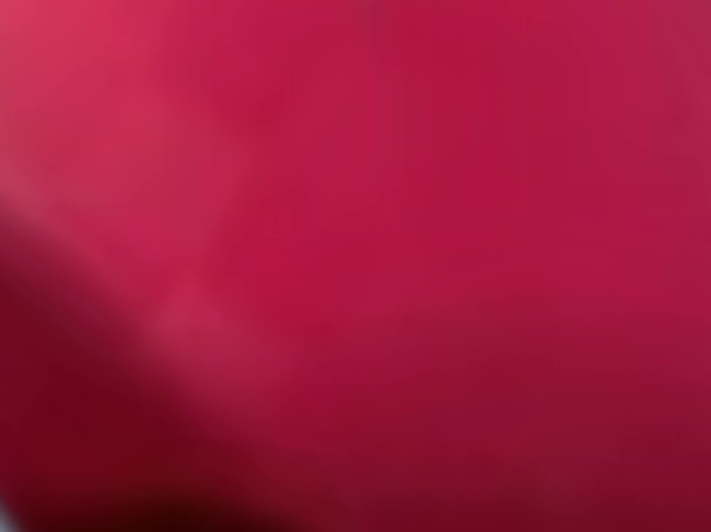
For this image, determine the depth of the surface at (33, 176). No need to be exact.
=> 9 cm
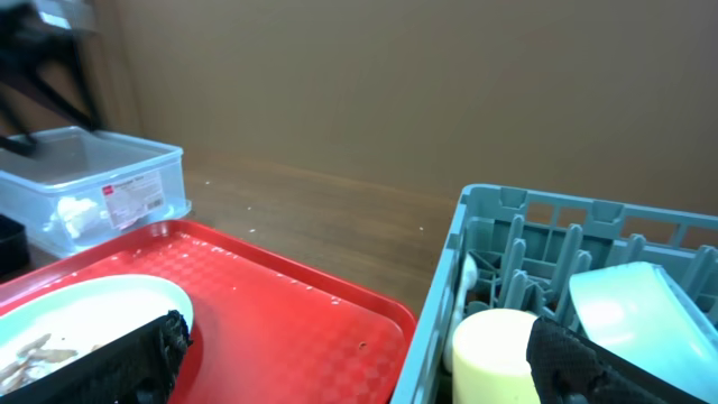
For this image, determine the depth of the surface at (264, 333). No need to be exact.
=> 34 cm
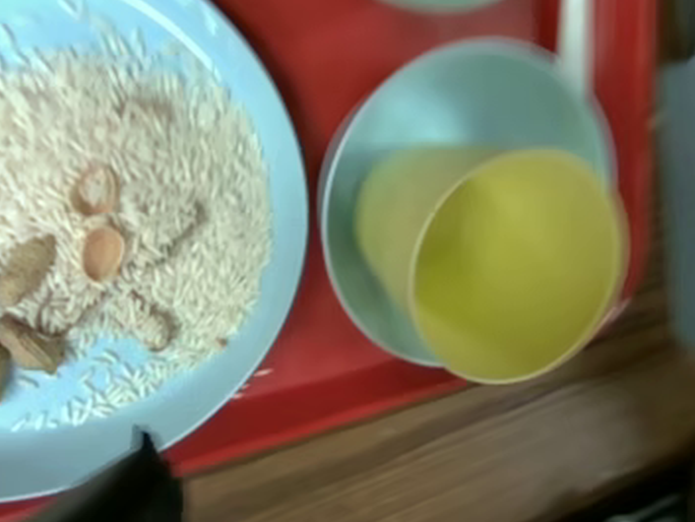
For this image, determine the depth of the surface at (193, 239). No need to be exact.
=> 23 cm
